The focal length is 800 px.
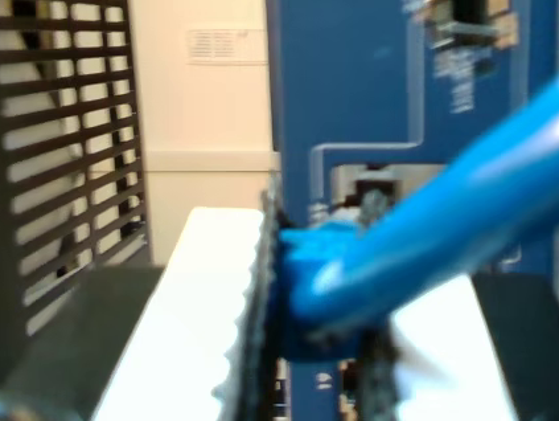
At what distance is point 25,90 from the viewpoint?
0.399 metres

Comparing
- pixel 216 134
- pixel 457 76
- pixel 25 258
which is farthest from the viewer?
pixel 216 134

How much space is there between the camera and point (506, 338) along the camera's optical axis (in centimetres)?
8.2

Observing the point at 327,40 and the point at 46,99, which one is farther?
the point at 46,99

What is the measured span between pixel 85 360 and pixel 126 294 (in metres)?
0.013

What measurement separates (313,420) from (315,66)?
0.200ft

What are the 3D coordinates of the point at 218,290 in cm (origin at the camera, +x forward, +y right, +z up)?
(9.1, -0.7, -0.9)

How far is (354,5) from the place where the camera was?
0.125 metres

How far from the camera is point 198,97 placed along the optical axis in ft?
9.135

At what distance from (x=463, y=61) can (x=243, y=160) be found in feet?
8.690

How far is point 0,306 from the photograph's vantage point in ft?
1.205

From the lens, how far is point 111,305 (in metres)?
0.090

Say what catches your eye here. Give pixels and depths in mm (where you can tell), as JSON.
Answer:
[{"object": "network switch", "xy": [345, 56], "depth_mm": 126}, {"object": "blue cable", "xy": [530, 176]}]

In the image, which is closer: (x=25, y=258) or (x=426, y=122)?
(x=426, y=122)

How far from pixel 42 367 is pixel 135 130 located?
48.2 cm

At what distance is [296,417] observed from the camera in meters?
0.141

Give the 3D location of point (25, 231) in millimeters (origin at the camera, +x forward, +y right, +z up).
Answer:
(390, -119, -10)

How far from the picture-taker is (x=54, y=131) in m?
0.427
